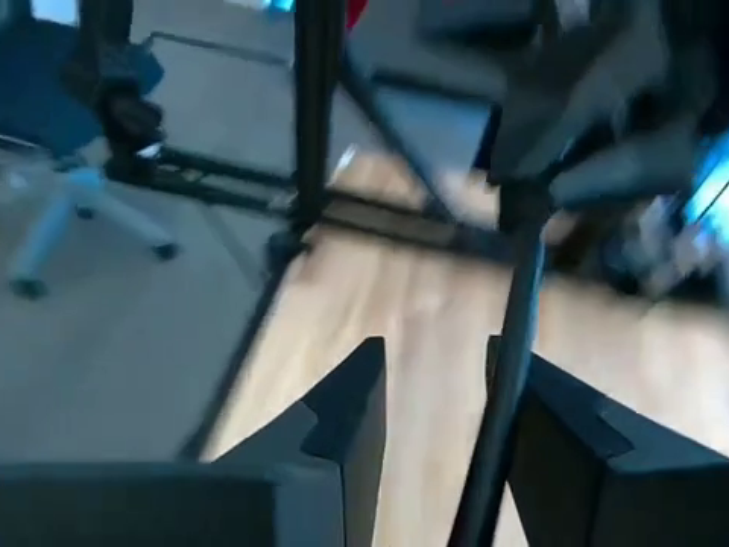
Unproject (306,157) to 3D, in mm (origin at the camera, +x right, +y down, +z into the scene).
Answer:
(-67, -135, 580)

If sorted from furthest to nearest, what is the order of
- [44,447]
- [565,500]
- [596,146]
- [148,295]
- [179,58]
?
[179,58] > [148,295] > [44,447] > [596,146] > [565,500]

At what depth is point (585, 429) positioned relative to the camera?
6.4 cm

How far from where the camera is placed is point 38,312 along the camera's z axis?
4.826ft

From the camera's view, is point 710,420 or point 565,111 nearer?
point 565,111

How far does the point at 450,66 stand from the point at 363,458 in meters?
0.93

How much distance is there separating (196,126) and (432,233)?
1758 mm

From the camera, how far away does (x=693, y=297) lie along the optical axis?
637mm

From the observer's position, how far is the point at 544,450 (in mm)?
74

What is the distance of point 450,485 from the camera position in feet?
1.48

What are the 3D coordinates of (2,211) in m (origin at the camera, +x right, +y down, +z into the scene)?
(-1.209, -0.206, 1.715)

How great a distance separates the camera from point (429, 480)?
45.1cm

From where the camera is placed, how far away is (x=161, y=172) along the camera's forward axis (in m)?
0.68

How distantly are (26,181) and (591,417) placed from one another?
210.3cm

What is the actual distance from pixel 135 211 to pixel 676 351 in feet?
5.26

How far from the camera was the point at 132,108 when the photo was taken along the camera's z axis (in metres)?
0.59

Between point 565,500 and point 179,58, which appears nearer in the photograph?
point 565,500
